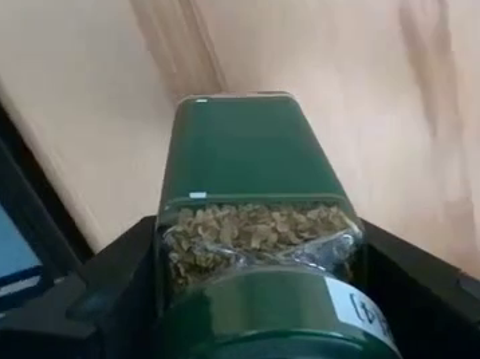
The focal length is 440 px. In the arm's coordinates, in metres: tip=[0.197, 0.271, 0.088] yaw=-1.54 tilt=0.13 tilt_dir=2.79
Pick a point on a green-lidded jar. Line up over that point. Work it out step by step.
Green-lidded jar: at (247, 212)
Spot straight below the gripper: (250, 106)
Gap right in the picture ~ -0.003 m
Gap up in the picture ~ 0.018 m (measured parallel to the ground, though from here the point appears below the landing spot)
Picture right, in the arm's axes = (cos(yaw), sin(yaw)) = (cos(-1.54), sin(-1.54)) = (0.031, -1.000)
Picture up, in the arm's axes = (-sin(yaw), cos(yaw)) = (1.000, 0.031)
Move = gap right * picture right + gap up * picture up = -0.003 * (0.031, -1.000) + 0.018 * (1.000, 0.031) = (0.018, 0.004) m
Target = tip + move = (0.197, 0.271) + (0.018, 0.004) = (0.215, 0.275) m
Distance to move = sqrt(0.018**2 + 0.004**2) = 0.018 m
Lined up before the move (within 0.02 m)? 0.018 < 0.02, so yes
